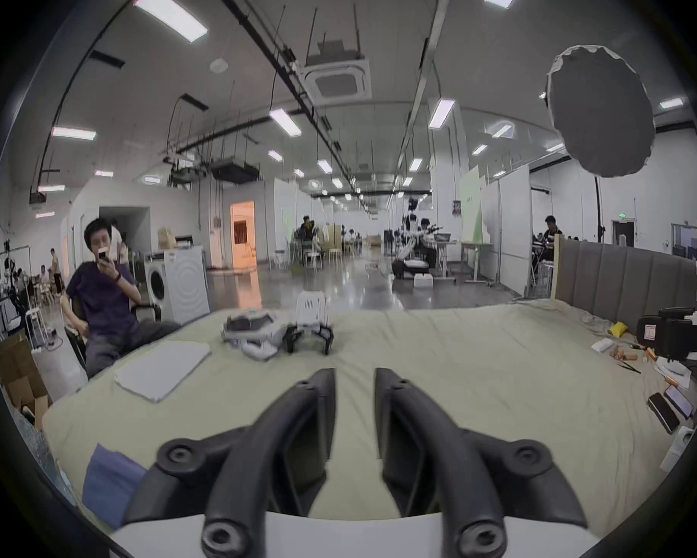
Let me know whether pixel (342, 170) is farther from the camera than 10 m.
A) No B) Yes
A) No
Let me know whether pixel (230, 226) is farther from the camera than 2.8 m.
A) Yes B) No
A) Yes
Let me know whether pixel (175, 171) is farther from the camera than 3 m.
A) No B) Yes
B) Yes
Let me know whether pixel (317, 190) is farther from the camera than 5 m.
A) Yes B) No
A) Yes
